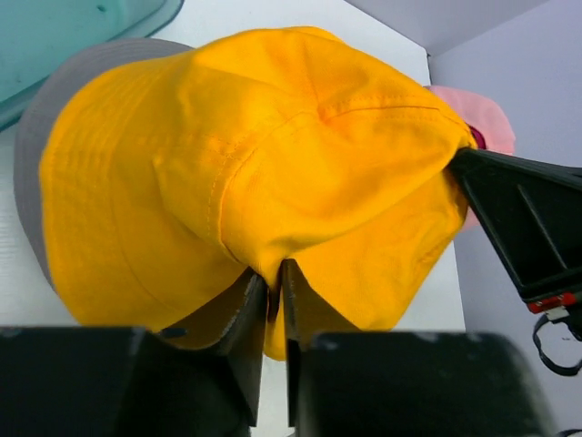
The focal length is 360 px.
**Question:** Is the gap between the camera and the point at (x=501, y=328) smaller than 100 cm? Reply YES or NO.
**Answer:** YES

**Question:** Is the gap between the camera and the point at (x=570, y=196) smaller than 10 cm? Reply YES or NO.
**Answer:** NO

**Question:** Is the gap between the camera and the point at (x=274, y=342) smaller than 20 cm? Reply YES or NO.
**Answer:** YES

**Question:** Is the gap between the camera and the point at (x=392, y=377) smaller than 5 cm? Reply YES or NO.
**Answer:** YES

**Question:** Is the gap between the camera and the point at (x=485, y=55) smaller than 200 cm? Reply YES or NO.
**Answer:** YES

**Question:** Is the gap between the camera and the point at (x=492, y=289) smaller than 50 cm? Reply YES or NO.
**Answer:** NO

